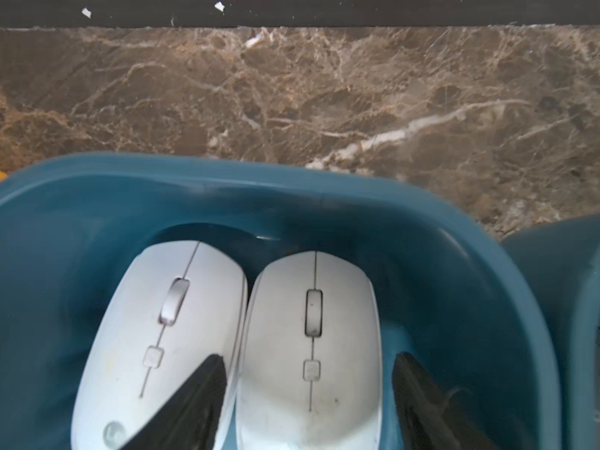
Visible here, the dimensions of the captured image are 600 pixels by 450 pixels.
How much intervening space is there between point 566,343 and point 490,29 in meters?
0.154

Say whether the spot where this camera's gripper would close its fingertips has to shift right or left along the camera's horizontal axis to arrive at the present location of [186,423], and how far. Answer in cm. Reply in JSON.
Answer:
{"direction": "left", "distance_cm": 3.4}

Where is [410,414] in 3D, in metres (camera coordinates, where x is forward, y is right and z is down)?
(0.080, 0.036, 0.057)

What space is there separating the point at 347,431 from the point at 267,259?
7.1cm

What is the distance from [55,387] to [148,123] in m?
0.116

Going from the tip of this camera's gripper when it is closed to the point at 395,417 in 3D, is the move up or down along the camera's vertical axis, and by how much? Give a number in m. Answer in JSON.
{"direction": "down", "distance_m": 0.026}

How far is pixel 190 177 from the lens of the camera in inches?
2.67

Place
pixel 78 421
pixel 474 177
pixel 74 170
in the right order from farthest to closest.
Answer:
pixel 474 177 > pixel 78 421 > pixel 74 170

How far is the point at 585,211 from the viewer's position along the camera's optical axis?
12.5 centimetres

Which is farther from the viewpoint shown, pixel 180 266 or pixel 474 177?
pixel 474 177

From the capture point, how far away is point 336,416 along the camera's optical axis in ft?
0.305

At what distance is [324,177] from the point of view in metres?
0.066

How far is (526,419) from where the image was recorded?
2.47 inches

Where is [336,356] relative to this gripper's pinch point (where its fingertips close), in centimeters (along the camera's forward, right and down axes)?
(0.2, 1.1, -0.3)

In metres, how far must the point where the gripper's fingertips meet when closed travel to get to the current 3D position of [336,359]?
0.011

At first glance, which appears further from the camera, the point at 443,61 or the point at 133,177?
the point at 443,61

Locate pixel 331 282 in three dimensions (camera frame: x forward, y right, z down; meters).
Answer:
(0.106, 0.013, 0.023)

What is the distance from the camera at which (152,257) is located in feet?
0.354

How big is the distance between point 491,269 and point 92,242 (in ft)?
0.430

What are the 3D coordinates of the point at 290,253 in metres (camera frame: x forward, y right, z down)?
(0.122, -0.004, 0.013)

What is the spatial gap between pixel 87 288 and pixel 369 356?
115 millimetres

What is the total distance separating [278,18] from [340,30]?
0.121 feet

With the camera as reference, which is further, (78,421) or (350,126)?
(350,126)

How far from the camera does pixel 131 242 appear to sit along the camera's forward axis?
0.110 m

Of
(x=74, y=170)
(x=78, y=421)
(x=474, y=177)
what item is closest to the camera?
(x=74, y=170)

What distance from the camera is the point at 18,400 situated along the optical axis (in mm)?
88

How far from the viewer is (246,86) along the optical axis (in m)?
0.139
